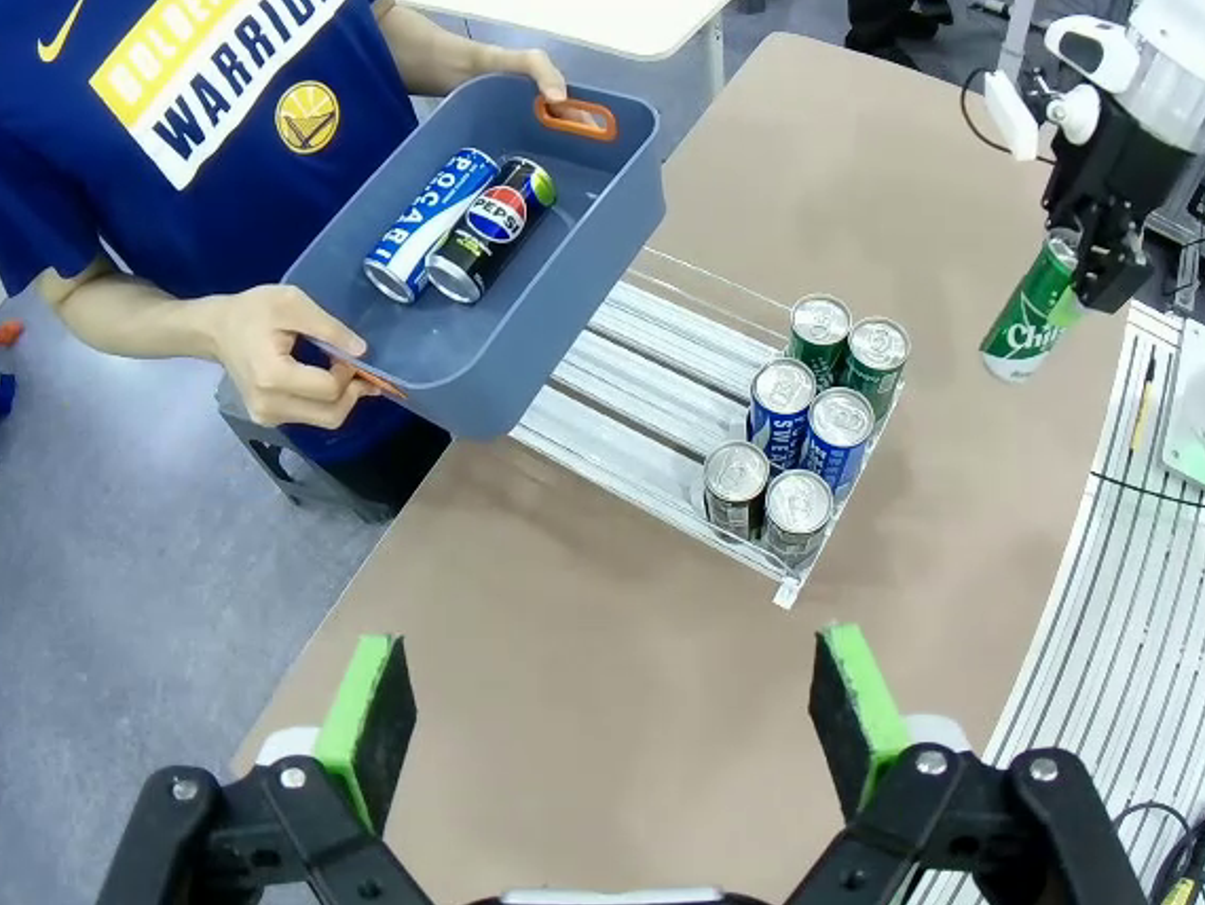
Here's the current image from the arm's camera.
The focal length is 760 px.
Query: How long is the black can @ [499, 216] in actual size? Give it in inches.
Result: 5.0 in or so.
